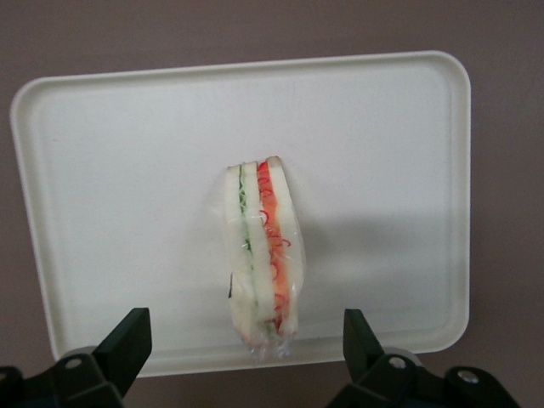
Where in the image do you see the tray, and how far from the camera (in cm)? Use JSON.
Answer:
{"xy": [102, 169], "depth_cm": 28.1}

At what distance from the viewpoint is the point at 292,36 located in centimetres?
27.3

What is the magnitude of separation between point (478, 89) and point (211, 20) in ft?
0.766

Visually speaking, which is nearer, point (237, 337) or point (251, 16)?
point (251, 16)

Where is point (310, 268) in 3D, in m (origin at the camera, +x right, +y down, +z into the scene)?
(0.033, 0.054, 0.298)

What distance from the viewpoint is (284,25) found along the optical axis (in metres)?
0.271

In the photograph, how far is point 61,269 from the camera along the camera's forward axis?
0.957ft

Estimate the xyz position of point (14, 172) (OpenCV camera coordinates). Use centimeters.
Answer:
(-22.3, -3.1, 28.1)

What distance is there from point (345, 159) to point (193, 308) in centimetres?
19.1

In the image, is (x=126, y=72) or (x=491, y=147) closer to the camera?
(x=126, y=72)

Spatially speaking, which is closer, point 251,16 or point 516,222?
point 251,16

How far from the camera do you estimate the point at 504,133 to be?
287mm

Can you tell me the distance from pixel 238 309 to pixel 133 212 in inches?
5.46

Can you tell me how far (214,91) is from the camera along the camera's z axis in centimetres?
27.6

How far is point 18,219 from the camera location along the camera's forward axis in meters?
0.287

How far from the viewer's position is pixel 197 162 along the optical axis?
28.3 cm

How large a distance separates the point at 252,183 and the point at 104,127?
13.7 cm

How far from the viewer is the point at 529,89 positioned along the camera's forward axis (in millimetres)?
283

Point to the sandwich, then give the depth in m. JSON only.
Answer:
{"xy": [258, 255], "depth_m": 0.220}
